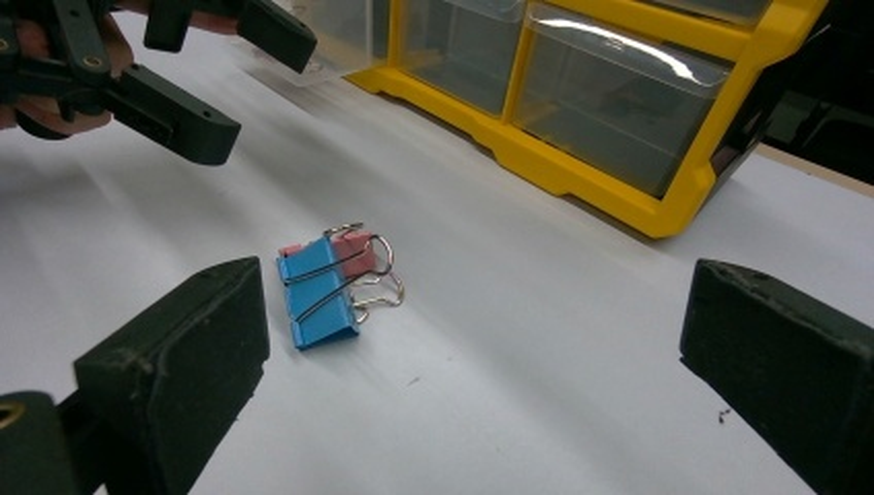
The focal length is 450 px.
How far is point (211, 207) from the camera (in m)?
0.254
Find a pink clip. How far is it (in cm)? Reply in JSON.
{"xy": [351, 244], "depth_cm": 21.2}
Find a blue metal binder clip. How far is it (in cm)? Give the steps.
Position in the image: (326, 312)
Edge pixels: (324, 231), (354, 334)
Apparent size = sqrt((354 - 324)^2 + (334 - 231)^2) = 107 px
True size ≈ 4.8 cm
Depth = focal length * true size / apparent size = 450 * 4.8 / 107 = 20.2 cm
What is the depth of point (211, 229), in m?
0.239
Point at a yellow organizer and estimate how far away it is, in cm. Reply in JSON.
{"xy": [596, 87], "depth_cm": 26.5}
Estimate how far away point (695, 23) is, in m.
0.210
